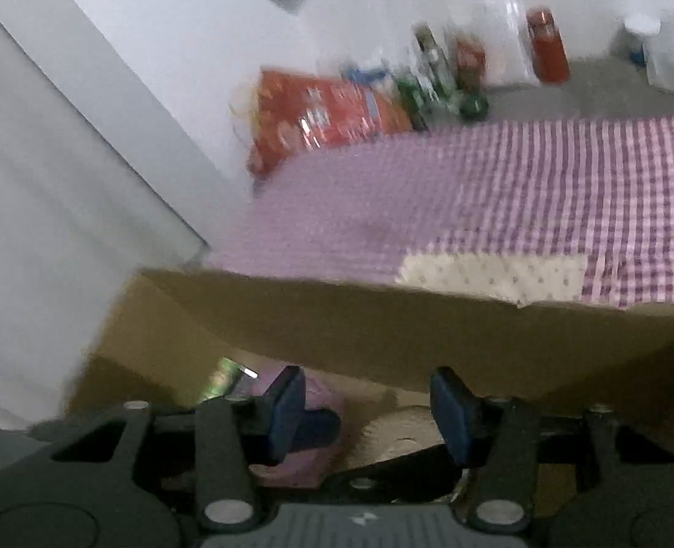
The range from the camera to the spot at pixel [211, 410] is 0.09 m.
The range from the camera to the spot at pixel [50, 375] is 1.11 m.
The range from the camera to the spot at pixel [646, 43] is 0.84 m.
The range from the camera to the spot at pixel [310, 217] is 0.47 m.
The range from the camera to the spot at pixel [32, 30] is 0.83 m.
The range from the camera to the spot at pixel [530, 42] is 1.04 m.
